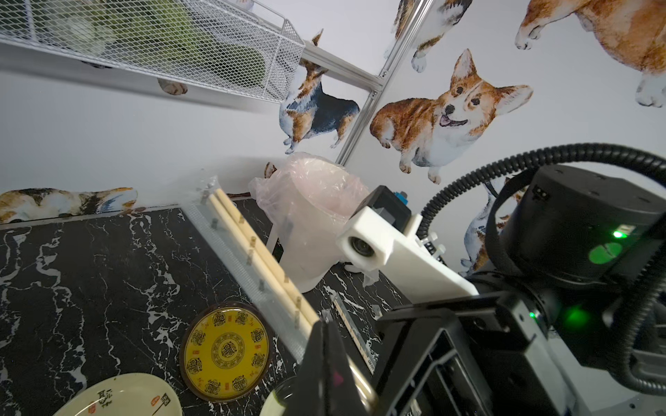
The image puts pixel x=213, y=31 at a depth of 322 mm.
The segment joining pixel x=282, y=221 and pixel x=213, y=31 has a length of 280 mm.
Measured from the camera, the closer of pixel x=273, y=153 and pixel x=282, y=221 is pixel x=282, y=221.
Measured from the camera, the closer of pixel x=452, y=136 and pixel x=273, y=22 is pixel x=273, y=22.
